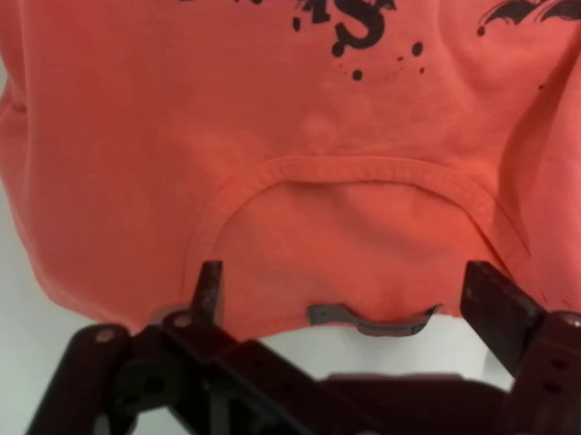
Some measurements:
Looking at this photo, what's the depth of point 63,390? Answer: 86mm
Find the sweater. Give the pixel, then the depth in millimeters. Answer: 108,180, 187mm
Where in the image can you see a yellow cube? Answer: Not visible
